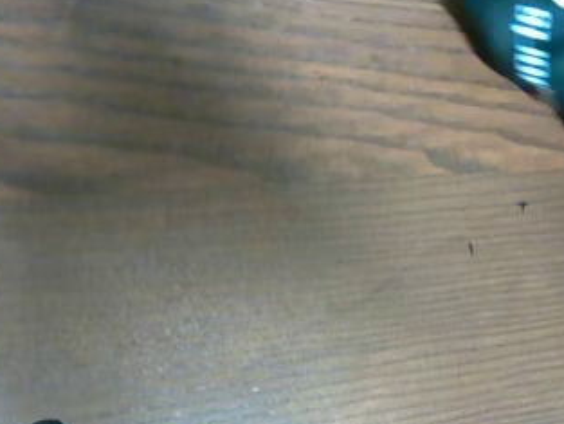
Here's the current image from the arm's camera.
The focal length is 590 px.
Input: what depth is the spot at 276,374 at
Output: 9.1 in or so.
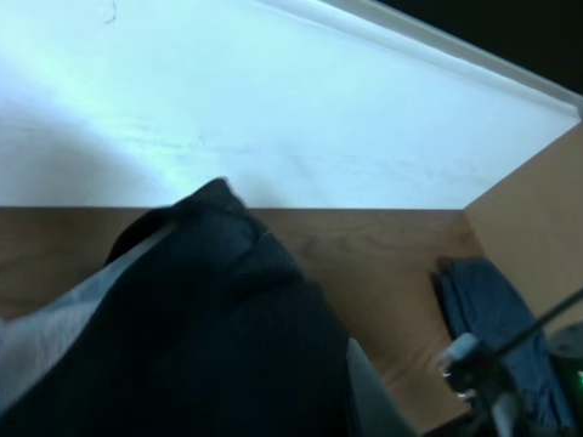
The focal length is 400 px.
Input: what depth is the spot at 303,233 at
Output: 28.7 in or so.
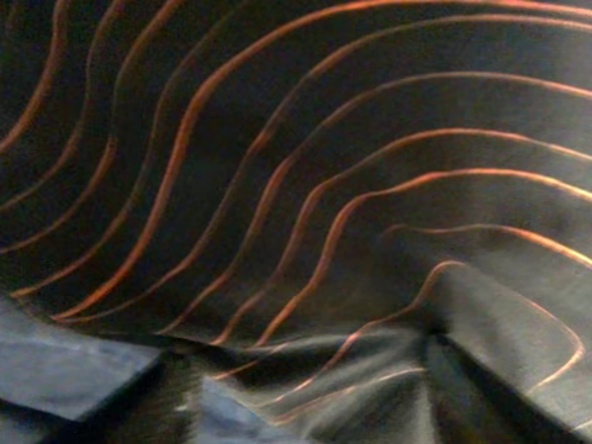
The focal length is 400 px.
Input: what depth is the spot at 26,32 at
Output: 2.5 in or so.
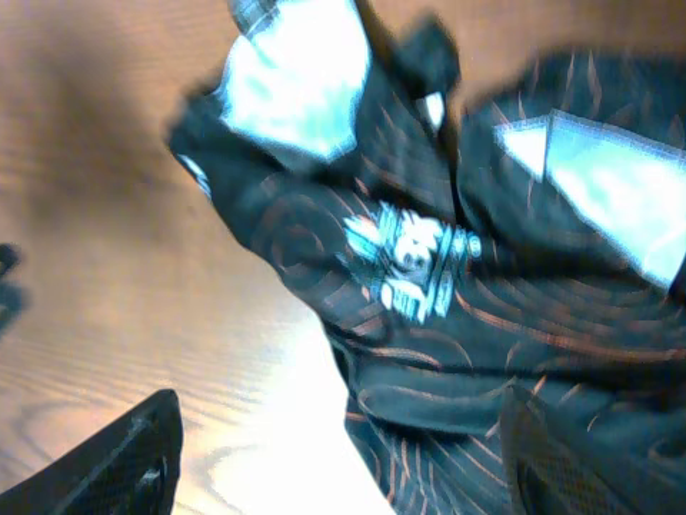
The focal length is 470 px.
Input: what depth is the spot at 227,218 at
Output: 11.1 in or so.
